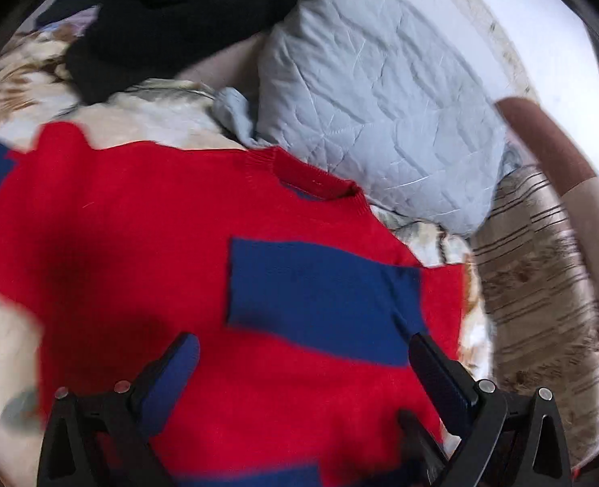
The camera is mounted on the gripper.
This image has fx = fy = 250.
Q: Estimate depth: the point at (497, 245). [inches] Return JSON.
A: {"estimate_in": 18.9}
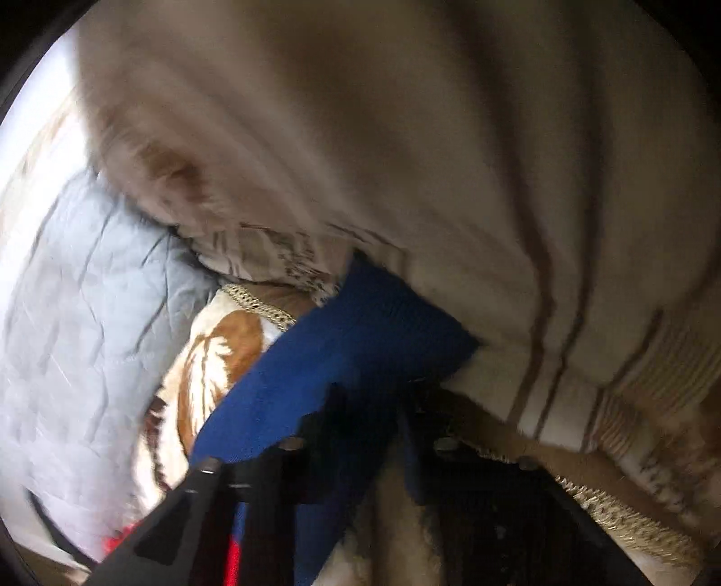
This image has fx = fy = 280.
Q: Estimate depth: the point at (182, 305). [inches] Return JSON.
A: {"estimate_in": 8.5}
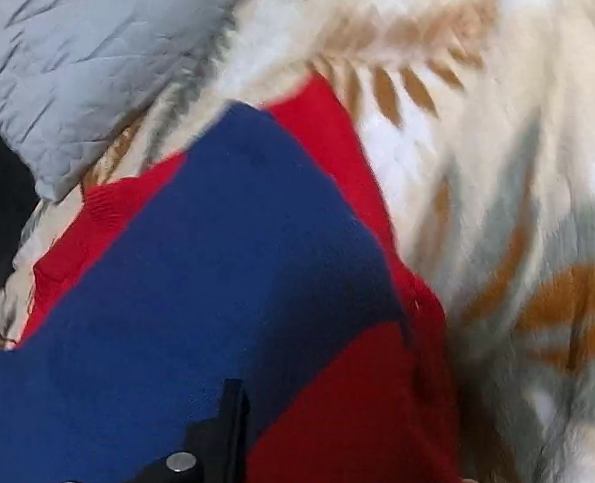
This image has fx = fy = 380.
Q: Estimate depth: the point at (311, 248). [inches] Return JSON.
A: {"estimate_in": 5.5}
